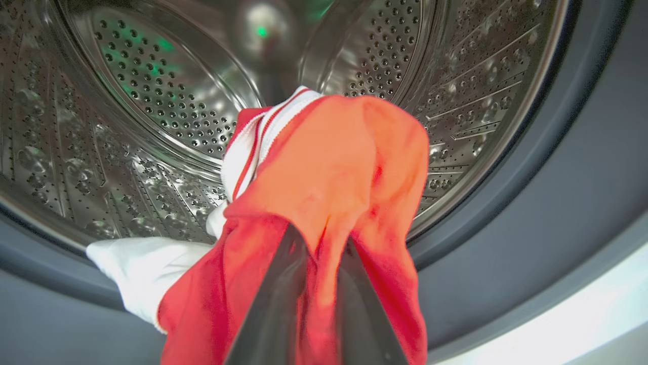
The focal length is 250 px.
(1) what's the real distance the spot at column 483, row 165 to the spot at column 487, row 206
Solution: around 3.0 cm
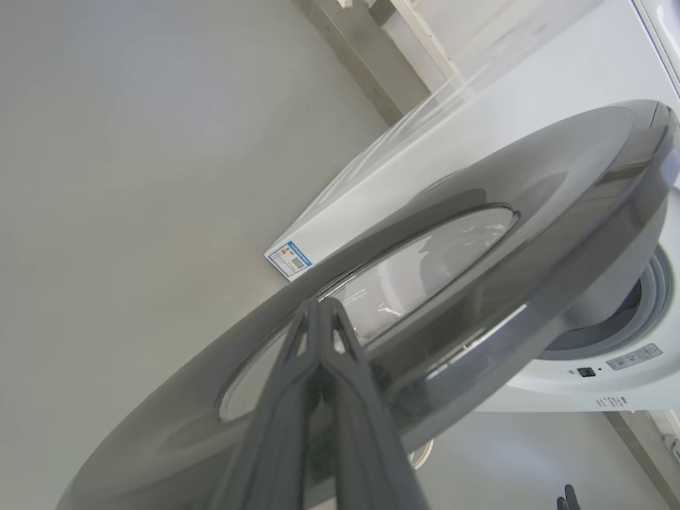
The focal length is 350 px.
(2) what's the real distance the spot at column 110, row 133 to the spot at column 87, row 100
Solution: around 7.2 cm
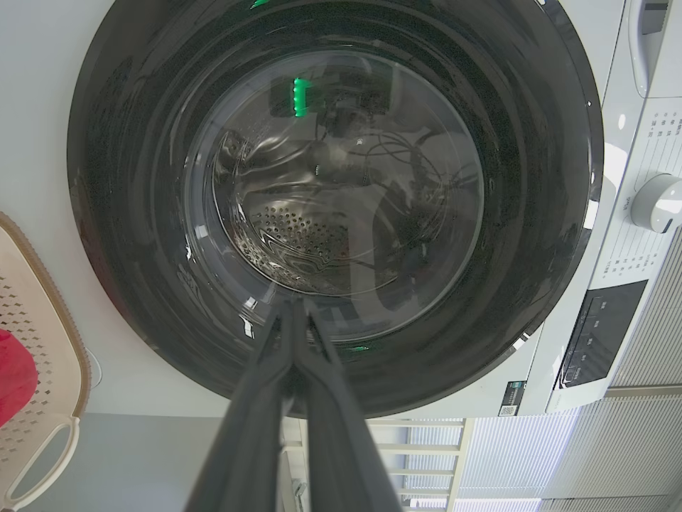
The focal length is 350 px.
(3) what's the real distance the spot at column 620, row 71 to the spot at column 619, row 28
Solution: around 3.1 cm
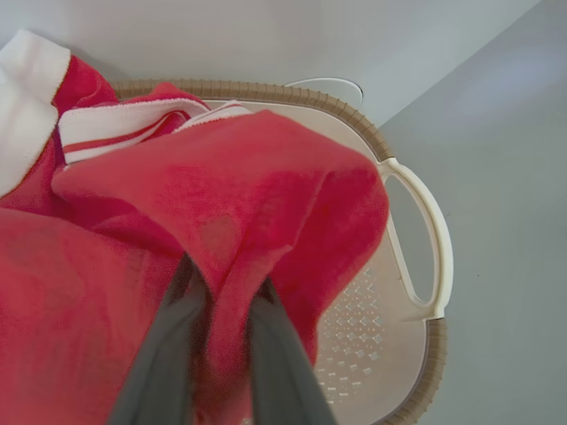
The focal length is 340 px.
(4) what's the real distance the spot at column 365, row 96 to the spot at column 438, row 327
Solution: around 18.8 cm
